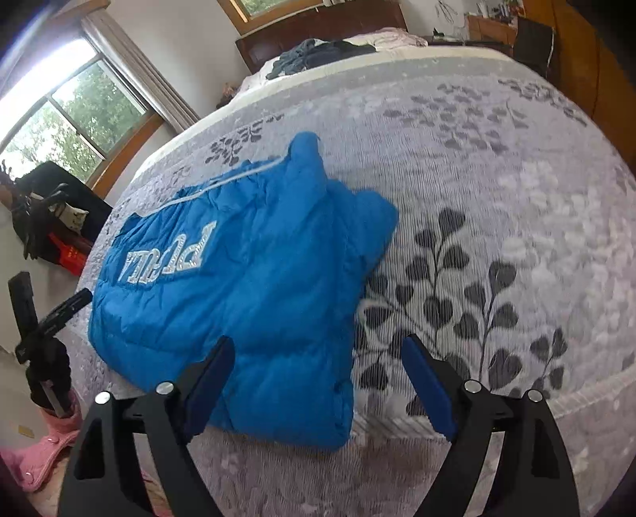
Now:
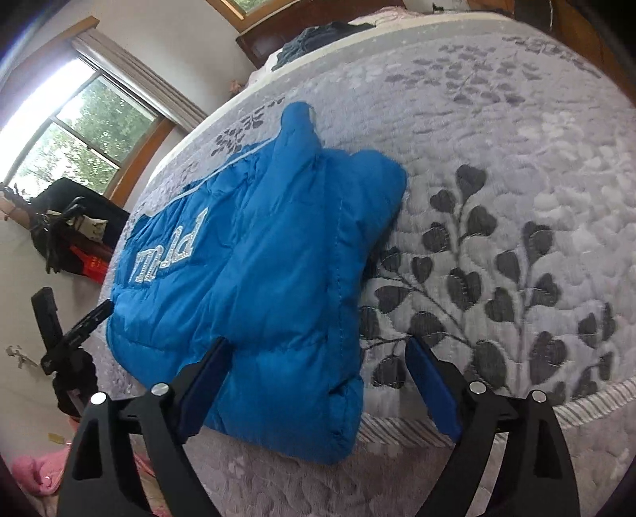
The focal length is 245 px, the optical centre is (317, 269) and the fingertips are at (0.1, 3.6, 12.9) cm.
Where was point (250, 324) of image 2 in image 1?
[267, 334]
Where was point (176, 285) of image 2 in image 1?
[187, 294]
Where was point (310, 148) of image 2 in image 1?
[323, 186]
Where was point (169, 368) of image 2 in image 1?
[176, 369]
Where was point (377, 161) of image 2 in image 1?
[376, 202]
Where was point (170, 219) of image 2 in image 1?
[166, 223]
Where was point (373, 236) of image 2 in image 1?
[370, 267]
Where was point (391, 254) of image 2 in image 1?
[379, 280]
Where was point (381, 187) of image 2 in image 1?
[378, 227]
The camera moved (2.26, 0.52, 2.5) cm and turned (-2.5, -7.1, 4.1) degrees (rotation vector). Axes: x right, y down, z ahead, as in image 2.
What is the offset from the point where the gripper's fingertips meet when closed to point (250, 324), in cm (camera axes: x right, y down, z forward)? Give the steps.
Same point in image 1: (267, 334)
Lens distortion: small
With the camera's turn undone = (267, 334) rotated by (2.5, 7.1, -4.1) degrees = (303, 324)
Disparity in x = 303 - 250 = 53 px
Pixels from centre = 303 - 317 = -14 px
Depth = (focal length · move right - pixels from centre · move ahead) / disparity = (245 · 2.26 - (-14) · 2.5) / 53 = (553.7 - (-35)) / 53 = 588.7 / 53 = 11.1 cm
Right of the camera ≈ -3.2 cm
Down from the camera ≈ 2.6 cm
From the fingertips = (right, down, depth) - fingertips = (-3.2, 2.6, 11.1) - (0.1, 3.6, 12.9) = (-3.3, -1.0, -1.8) cm
If I closed now, would that point be between the fingertips? maybe
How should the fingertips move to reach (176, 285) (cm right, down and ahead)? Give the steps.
Same point in image 1: (187, 294)
Lens distortion: large, but it mostly cancels out here
With the camera's turn undone = (187, 294) rotated by (2.5, 7.1, -4.1) degrees = (226, 290)
Disparity in x = 226 - 176 = 50 px
Pixels from centre = 226 - 317 = -91 px
Depth = (focal length · move right - pixels from centre · move ahead) / disparity = (245 · 2.26 - (-91) · 2.5) / 50 = (553.7 - (-227.5)) / 50 = 781.2 / 50 = 15.6 cm
Right of the camera ≈ -10.2 cm
Down from the camera ≈ 1.1 cm
From the fingertips = (right, down, depth) - fingertips = (-10.2, 1.1, 15.6) - (0.1, 3.6, 12.9) = (-10.3, -2.5, 2.7) cm
If I closed now, would that point be between the fingertips? no
